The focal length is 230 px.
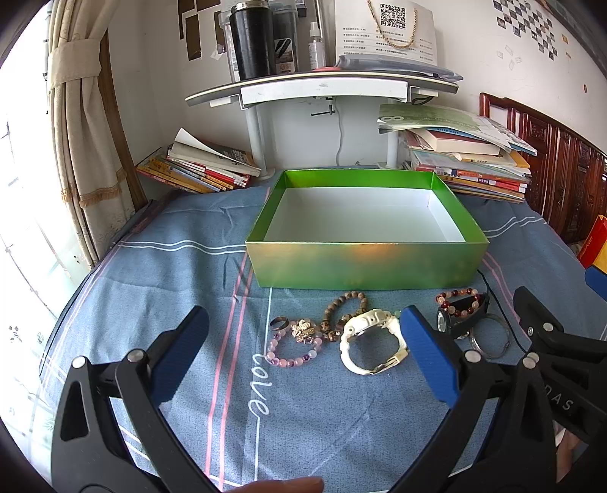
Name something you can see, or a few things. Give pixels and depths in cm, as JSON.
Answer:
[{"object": "blue cloth-covered worktop", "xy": [182, 273], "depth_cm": 31.3}, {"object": "empty green box", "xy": [364, 262], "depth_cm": 23.6}]

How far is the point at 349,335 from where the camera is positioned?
0.189 metres

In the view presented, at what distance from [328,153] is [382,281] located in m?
0.467

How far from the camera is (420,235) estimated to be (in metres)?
0.333

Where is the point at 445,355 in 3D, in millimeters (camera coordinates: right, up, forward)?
(50, -41, 64)

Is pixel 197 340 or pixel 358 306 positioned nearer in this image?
pixel 197 340

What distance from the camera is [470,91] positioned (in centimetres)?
45.1

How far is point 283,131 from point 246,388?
0.591 metres

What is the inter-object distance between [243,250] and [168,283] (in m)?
0.129

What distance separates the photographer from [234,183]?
1.689 ft

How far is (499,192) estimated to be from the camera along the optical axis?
37.9cm

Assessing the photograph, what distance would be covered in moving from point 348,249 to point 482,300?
0.563 ft

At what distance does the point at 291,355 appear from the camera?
0.210m

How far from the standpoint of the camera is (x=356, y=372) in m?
0.187

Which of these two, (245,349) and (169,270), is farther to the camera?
(169,270)

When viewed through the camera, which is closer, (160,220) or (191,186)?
(160,220)

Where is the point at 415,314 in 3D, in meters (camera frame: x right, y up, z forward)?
(0.051, -0.033, 0.093)

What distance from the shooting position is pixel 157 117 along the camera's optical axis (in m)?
0.523
